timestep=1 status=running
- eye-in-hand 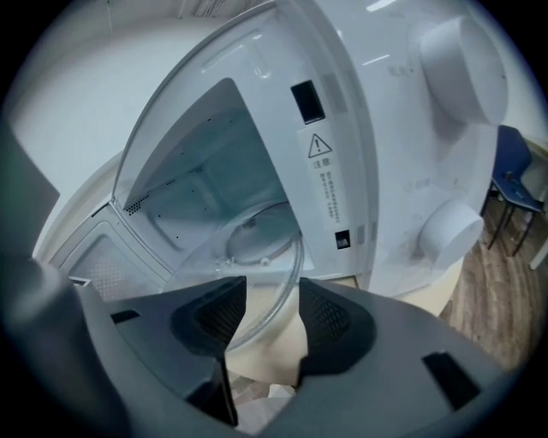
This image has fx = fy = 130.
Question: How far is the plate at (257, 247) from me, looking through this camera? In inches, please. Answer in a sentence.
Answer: The camera is 8.1 inches from the plate at (257, 247).

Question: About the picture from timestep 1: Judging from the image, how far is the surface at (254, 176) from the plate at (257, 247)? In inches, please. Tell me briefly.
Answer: Just about 9.1 inches.

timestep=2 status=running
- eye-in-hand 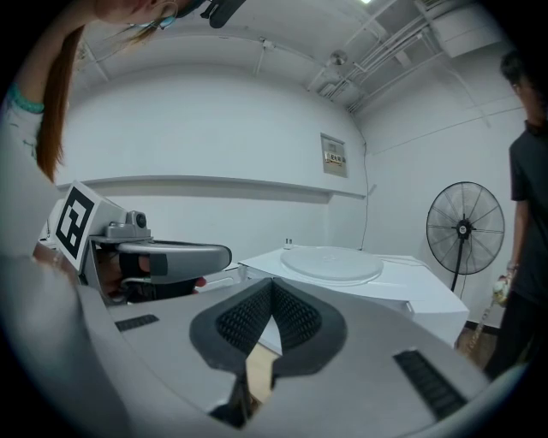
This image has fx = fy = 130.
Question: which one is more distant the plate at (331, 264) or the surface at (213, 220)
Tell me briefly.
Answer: The surface at (213, 220), by depth.

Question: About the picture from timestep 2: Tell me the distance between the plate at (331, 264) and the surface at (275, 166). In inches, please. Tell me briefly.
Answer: Roughly 44.1 inches.

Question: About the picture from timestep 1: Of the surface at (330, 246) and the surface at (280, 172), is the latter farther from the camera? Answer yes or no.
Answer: No.

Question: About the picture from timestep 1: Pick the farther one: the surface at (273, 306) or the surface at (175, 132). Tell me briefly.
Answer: The surface at (273, 306).

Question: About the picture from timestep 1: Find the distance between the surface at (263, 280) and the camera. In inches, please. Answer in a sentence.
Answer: That's 6.8 inches.

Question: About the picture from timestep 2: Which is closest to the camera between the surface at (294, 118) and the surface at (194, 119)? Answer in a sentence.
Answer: Pretty sure it's the surface at (194, 119).

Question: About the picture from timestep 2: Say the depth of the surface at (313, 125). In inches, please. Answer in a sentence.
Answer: Its depth is about 55.2 inches.

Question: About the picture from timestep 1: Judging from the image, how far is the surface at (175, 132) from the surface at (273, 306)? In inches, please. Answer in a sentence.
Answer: The distance is about 8.9 inches.

